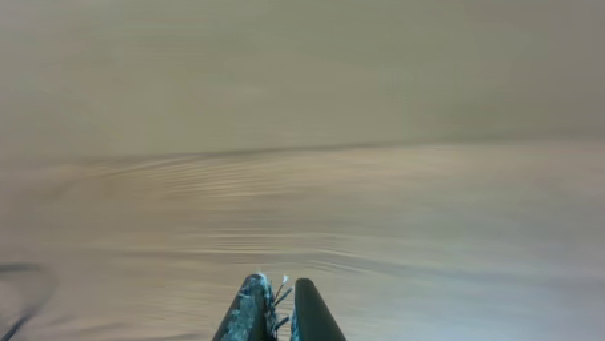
The range from the camera to the point at (476, 295) is 41 cm.
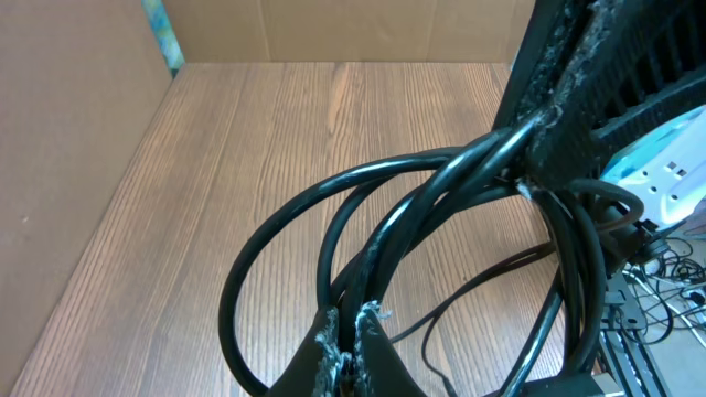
The range from the camera to the point at (218, 97) is 80 cm.
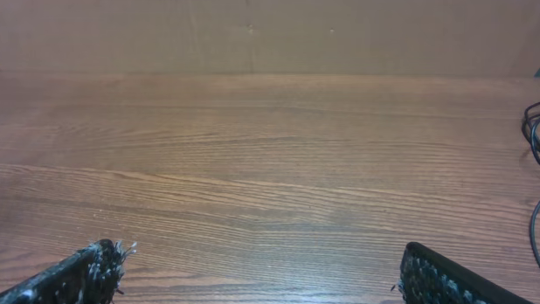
The range from the camera to the point at (508, 214) is 40 cm.
